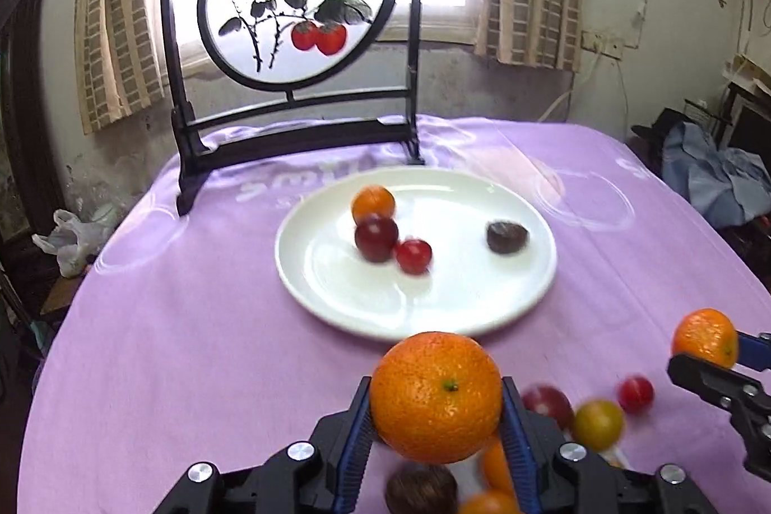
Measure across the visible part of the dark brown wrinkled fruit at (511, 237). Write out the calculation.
Real size ≈ 4.0 cm
Opposite edges: (486, 237), (528, 237)
Apparent size = 528 − 486 = 42 px
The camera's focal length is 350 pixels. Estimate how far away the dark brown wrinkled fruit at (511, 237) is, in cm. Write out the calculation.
Distance from the camera = focal length × real size ÷ apparent size = 350 × 4.0 ÷ 42 = 33.3 cm
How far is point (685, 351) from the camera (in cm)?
13.8
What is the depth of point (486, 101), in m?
1.01
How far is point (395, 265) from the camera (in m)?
0.31
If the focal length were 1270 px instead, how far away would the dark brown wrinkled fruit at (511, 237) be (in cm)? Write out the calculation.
Distance from the camera = focal length × real size ÷ apparent size = 1270 × 4.0 ÷ 42 = 121.0 cm
